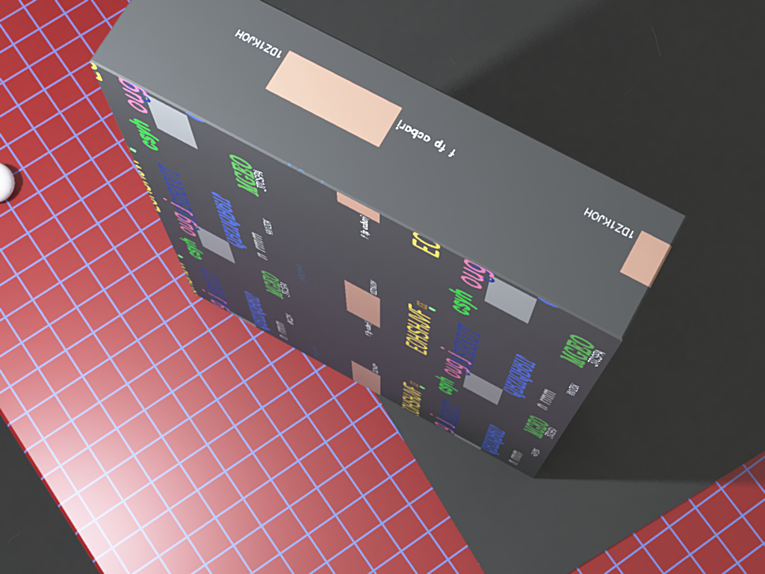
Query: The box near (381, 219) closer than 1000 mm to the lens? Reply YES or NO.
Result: YES.
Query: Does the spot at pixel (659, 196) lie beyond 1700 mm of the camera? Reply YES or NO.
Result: NO.
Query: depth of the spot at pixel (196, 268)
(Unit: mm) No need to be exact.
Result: About 726 mm.
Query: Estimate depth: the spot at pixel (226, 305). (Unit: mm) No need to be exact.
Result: About 770 mm.
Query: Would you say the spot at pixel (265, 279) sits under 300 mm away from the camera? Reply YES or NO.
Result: NO.
